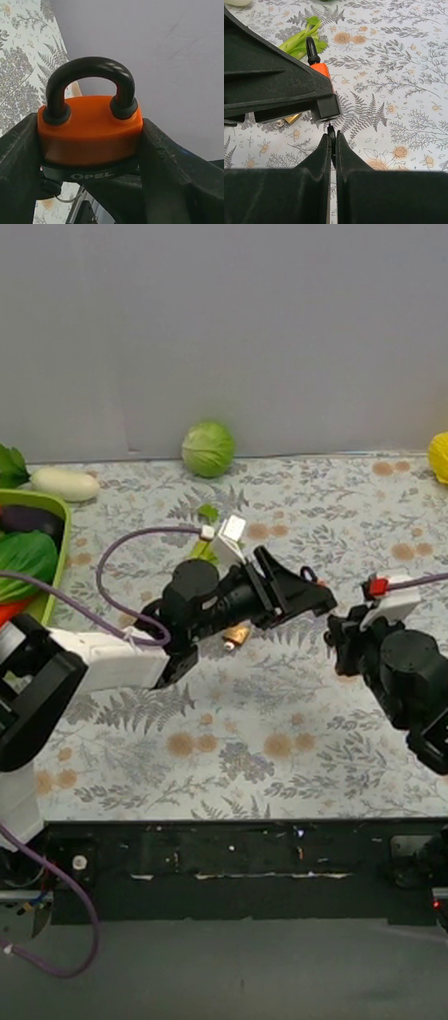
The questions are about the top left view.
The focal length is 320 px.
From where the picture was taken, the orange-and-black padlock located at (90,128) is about 0.123 metres away.
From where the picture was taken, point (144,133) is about 0.127 metres away.
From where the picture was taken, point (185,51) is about 0.588 metres away.
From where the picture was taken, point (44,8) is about 0.525 metres away.
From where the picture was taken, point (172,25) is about 0.572 metres away.
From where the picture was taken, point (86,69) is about 0.111 metres away.
